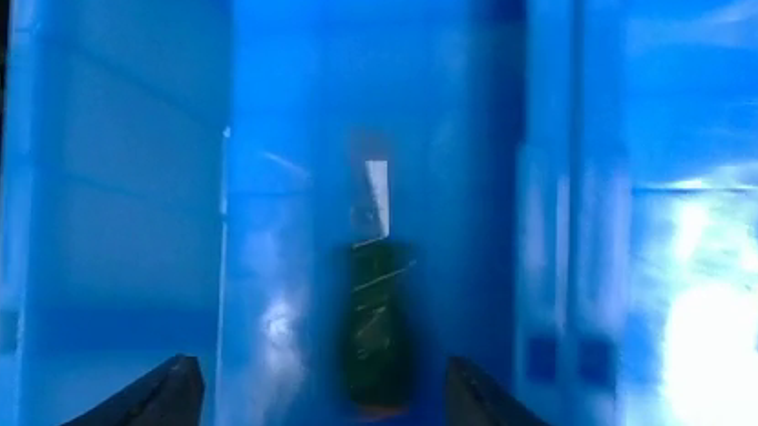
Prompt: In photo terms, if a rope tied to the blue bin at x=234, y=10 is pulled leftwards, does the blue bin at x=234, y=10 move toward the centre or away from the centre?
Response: away from the centre

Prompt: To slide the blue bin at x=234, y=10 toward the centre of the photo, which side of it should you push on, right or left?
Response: left

